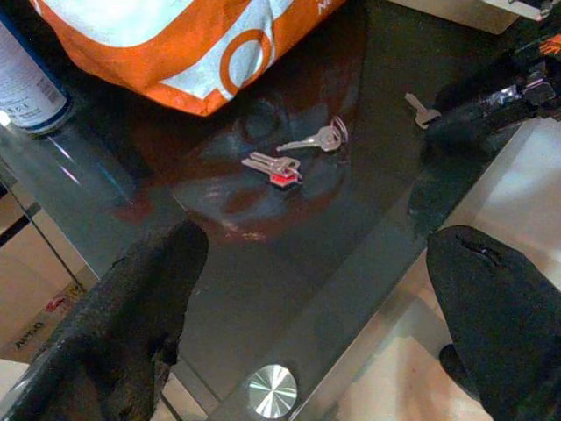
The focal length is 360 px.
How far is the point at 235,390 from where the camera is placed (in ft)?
0.64

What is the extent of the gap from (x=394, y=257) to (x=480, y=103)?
11.1 centimetres

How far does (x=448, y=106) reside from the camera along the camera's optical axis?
0.27 metres

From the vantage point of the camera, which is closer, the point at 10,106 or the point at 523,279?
the point at 523,279

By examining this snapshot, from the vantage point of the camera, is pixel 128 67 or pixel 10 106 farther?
pixel 10 106

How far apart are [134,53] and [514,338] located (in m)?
0.28

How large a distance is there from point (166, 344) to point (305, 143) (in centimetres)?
21.7

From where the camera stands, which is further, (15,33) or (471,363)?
(15,33)

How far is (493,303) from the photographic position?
7.3 cm

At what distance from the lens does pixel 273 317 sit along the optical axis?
0.21 m

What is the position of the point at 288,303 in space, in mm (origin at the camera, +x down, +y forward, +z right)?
(56, 215, 3)

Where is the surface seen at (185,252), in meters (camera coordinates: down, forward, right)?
(0.010, 0.086, -0.024)

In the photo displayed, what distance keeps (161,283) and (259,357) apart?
14.5cm

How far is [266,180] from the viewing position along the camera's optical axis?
26.2 cm

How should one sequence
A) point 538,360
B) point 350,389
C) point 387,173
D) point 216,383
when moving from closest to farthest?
1. point 538,360
2. point 216,383
3. point 387,173
4. point 350,389

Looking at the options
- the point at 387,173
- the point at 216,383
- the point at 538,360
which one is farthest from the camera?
the point at 387,173

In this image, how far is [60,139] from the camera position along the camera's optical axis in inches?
12.48

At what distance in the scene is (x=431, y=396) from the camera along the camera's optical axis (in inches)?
25.50

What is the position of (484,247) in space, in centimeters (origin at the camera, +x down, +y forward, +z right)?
(0.8, 8.0, 4.6)

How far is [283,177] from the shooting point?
0.26m

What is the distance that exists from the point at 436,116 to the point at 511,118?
0.06 metres

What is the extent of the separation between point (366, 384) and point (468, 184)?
0.56 meters

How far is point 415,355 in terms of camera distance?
67.6 centimetres
